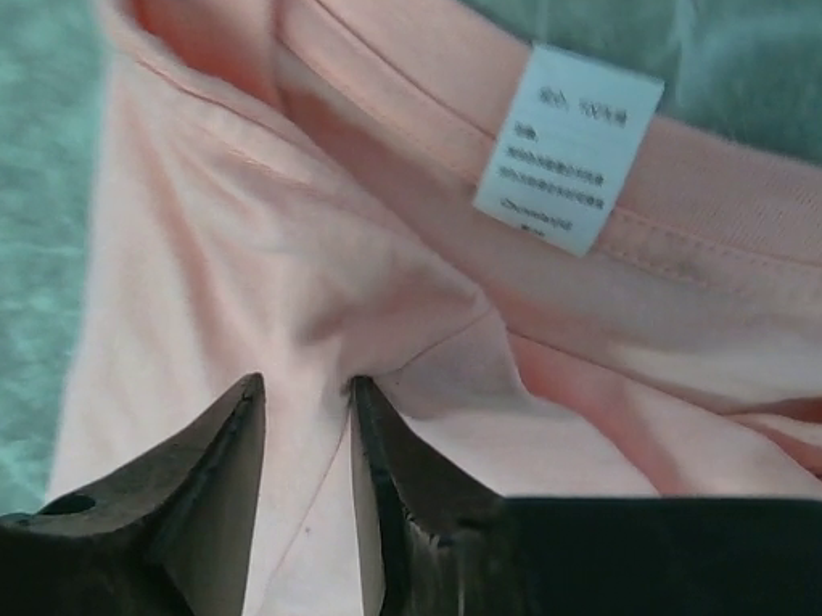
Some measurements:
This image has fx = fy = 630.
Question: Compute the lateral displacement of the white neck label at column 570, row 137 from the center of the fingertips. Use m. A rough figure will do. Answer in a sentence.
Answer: Relative to the jaws, the side-to-side position of the white neck label at column 570, row 137 is 0.05m to the right.

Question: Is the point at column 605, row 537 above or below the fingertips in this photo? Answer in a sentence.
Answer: The point at column 605, row 537 appears below the fingertips in the photo.

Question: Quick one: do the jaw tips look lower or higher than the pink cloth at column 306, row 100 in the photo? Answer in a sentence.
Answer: The jaw tips are lower in the photo.

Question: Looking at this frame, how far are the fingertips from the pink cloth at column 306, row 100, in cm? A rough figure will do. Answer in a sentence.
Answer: The distance from the fingertips to the pink cloth at column 306, row 100 is 7cm.

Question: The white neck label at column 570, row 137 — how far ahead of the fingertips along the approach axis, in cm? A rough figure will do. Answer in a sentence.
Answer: The white neck label at column 570, row 137 lies ahead of the gripper tips, along the gripper axis, by 2cm.

